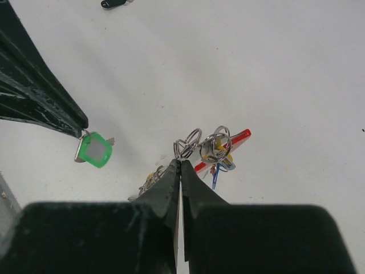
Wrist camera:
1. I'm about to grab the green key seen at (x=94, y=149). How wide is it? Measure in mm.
about 23 mm
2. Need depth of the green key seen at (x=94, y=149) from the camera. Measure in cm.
about 16.1 cm
